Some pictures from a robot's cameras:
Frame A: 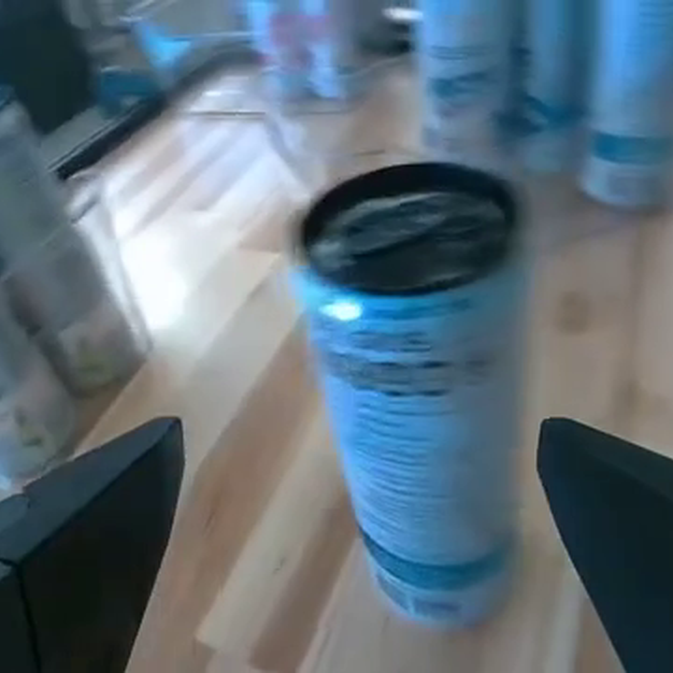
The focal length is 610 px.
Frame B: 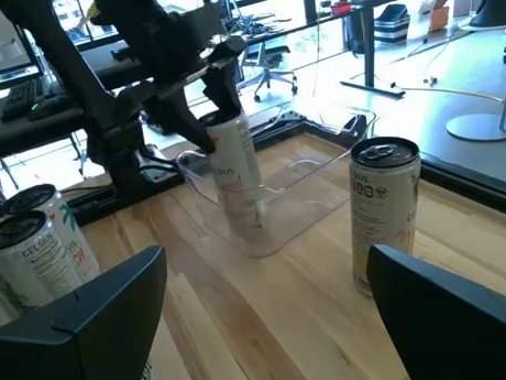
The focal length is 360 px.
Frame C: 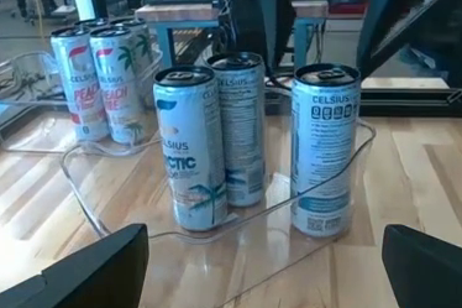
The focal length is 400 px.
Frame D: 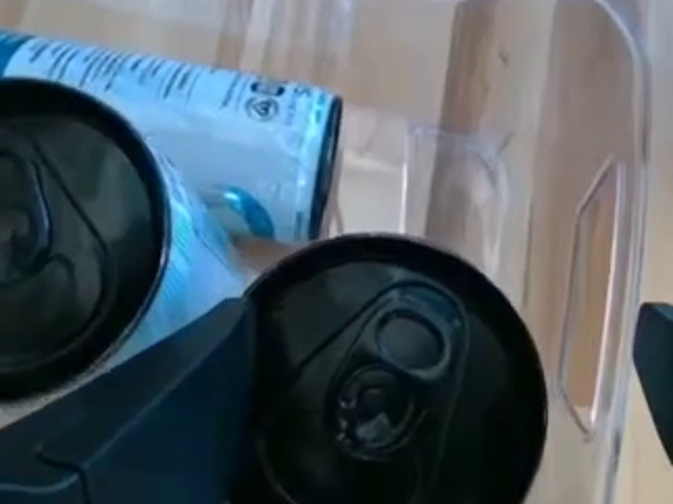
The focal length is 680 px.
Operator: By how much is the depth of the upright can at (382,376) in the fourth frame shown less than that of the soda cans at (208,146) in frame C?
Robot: 26.3 cm
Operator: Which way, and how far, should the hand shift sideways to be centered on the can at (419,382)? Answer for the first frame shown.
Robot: Right 1.4 cm
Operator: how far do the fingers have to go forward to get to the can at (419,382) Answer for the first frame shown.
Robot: 3.2 cm
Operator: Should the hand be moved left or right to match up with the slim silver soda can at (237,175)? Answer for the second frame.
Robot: Left
